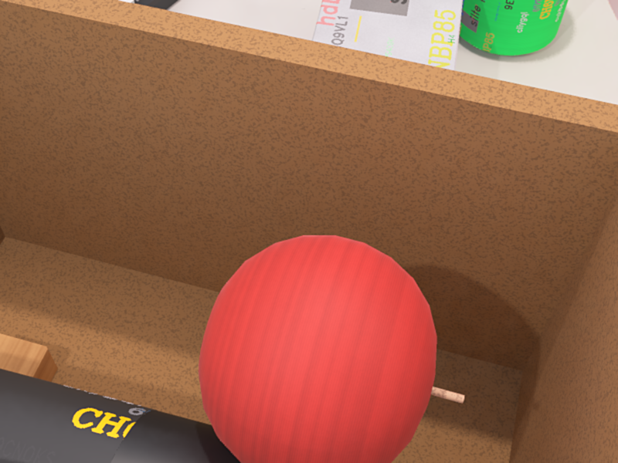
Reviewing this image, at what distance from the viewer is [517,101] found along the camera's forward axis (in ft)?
0.891

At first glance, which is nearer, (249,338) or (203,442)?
(249,338)

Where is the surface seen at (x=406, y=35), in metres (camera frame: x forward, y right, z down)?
(0.433, 0.051, -0.102)

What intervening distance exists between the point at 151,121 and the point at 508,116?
139 millimetres

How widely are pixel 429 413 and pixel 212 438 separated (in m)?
0.153

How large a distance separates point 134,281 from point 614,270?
249 millimetres

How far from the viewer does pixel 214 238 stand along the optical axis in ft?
1.255

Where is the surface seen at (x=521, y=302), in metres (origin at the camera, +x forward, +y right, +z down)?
(0.354, 0.091, 0.030)

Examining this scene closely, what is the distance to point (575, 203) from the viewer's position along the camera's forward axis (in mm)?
296

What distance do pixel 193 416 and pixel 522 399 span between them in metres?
0.151

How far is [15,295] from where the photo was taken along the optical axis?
41.8cm

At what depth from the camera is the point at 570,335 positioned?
0.303 m

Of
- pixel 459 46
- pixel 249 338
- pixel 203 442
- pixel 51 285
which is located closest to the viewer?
pixel 249 338

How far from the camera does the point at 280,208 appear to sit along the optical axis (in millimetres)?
349

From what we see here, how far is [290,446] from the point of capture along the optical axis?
225 millimetres

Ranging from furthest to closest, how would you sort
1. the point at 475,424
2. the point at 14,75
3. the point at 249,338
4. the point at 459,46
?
the point at 459,46 → the point at 475,424 → the point at 14,75 → the point at 249,338

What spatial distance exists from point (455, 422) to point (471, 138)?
0.156 m

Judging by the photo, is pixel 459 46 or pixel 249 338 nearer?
pixel 249 338

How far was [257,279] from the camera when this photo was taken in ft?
0.775

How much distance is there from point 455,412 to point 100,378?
6.61 inches

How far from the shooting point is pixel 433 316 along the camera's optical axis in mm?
383

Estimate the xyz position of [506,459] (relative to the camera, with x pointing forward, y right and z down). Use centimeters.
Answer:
(37.3, 8.9, 10.3)
